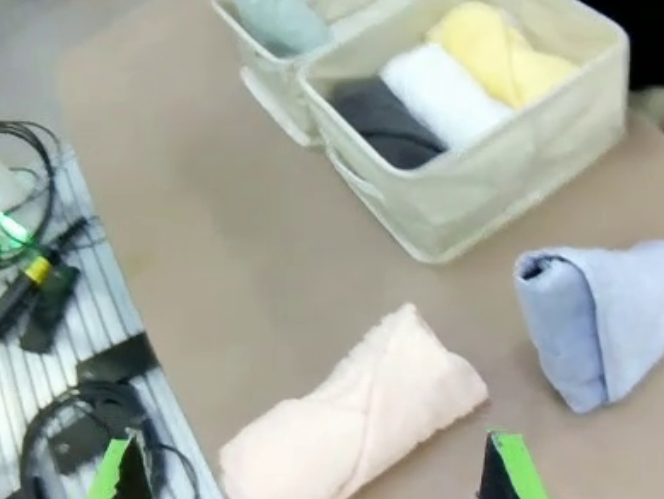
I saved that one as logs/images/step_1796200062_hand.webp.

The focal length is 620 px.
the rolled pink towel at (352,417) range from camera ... 0.467 m.
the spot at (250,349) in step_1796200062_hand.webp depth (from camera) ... 0.618 m.
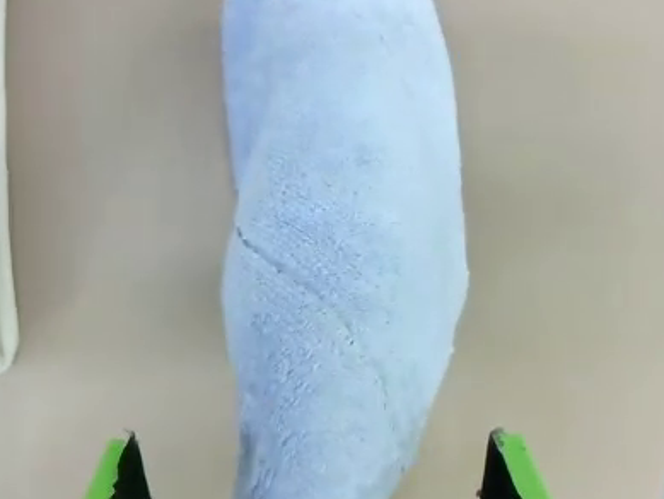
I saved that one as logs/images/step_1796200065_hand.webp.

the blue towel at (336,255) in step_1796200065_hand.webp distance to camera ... 0.148 m.
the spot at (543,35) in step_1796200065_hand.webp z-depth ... 0.264 m.
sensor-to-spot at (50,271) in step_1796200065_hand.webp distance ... 0.280 m.
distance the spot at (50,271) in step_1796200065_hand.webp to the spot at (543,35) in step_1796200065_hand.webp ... 0.260 m.
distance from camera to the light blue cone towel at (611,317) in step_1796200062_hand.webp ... 0.399 m.
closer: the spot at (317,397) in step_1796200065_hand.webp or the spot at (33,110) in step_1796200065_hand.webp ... The spot at (317,397) in step_1796200065_hand.webp.
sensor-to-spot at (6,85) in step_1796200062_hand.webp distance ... 2.910 m.
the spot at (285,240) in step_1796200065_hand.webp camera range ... 0.151 m.
